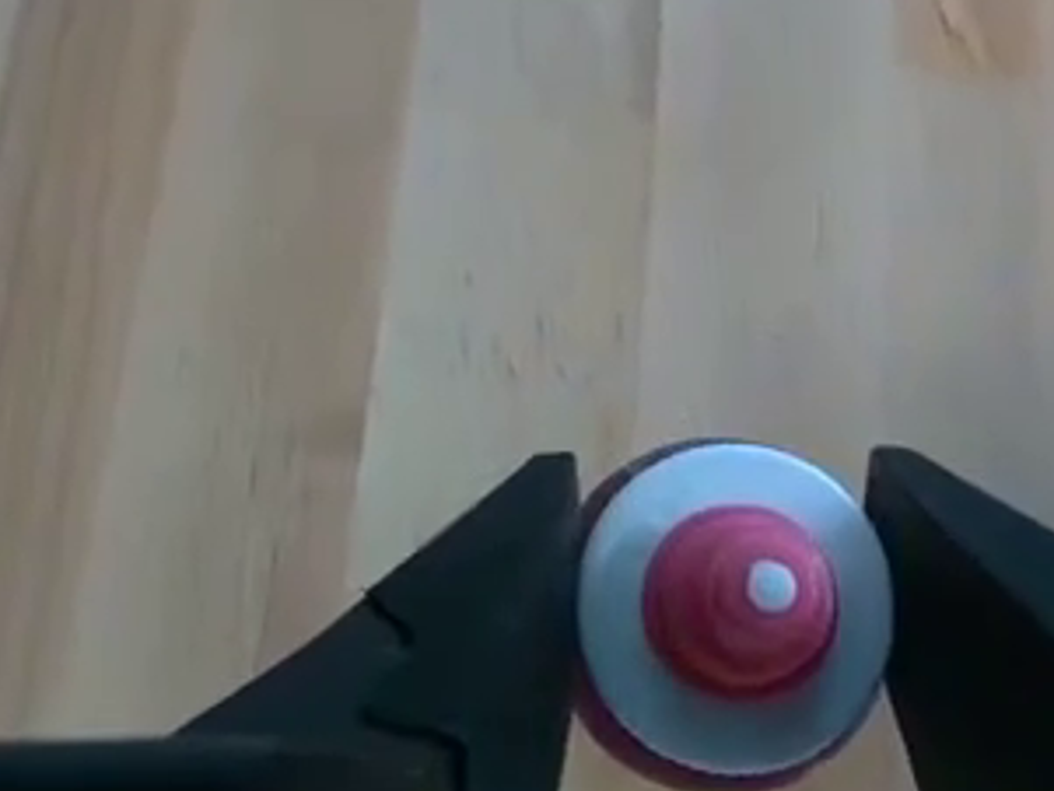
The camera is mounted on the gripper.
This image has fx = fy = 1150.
How wide is the red cap at [740, 589] where the fingers would close on it?
Answer: 0.6 inches
The red cap at [740, 589] — depth?
Answer: 3.5 inches
